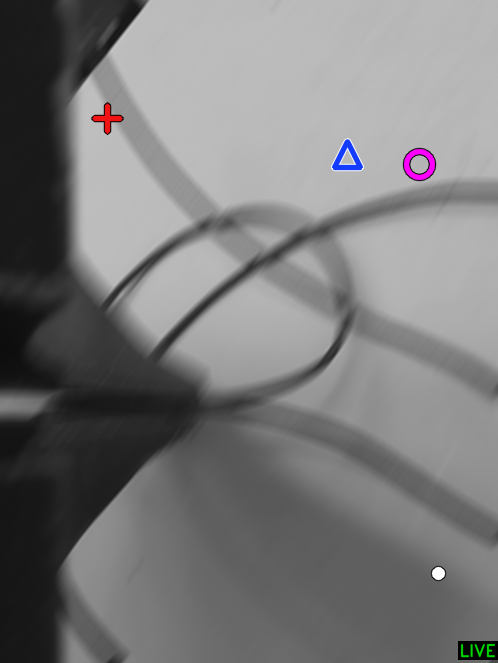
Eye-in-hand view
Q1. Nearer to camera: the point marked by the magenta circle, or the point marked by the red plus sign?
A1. point marked by the magenta circle

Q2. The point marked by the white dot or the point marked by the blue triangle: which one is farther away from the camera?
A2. point marked by the blue triangle

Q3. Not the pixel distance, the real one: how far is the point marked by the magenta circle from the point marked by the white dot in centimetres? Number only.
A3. 9.5

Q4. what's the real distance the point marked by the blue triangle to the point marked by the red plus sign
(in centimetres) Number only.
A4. 9.1

